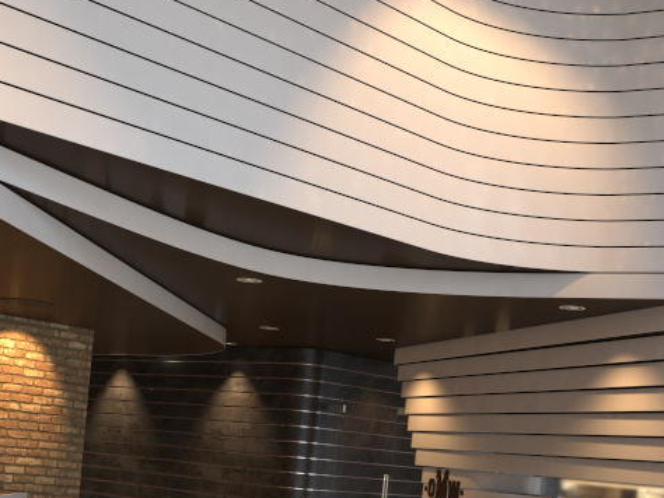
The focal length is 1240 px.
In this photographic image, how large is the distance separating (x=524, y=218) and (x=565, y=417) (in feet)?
7.38

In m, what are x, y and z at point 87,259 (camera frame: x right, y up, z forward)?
(-1.56, -0.07, 7.92)

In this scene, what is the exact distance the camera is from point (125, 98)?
255 inches

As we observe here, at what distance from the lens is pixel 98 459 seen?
16.2 m

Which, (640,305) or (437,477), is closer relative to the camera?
(640,305)

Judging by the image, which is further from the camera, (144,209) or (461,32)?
(461,32)

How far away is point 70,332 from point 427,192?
16.9ft

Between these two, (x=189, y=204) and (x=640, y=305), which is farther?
(x=640, y=305)

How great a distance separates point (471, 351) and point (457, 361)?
42 centimetres

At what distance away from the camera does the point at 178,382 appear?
15470 mm

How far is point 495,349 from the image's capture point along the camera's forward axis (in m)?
11.2

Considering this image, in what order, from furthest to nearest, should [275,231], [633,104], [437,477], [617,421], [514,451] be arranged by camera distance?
[437,477] → [514,451] → [617,421] → [633,104] → [275,231]

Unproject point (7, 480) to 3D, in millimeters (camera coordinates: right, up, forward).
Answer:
(-3103, -2197, 11538)

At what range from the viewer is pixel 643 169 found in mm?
8661

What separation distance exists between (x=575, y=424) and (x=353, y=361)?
14.6 feet

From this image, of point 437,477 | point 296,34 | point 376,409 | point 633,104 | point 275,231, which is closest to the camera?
point 296,34

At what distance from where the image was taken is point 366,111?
7.92 metres

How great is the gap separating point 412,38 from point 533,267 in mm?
1769

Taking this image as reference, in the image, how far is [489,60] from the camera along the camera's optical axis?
8822 mm

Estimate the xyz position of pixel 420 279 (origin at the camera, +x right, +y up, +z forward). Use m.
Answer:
(0.65, -0.23, 9.10)

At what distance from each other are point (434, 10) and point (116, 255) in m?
2.68

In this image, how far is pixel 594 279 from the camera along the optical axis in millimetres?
8654

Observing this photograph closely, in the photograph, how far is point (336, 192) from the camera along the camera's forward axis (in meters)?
7.71
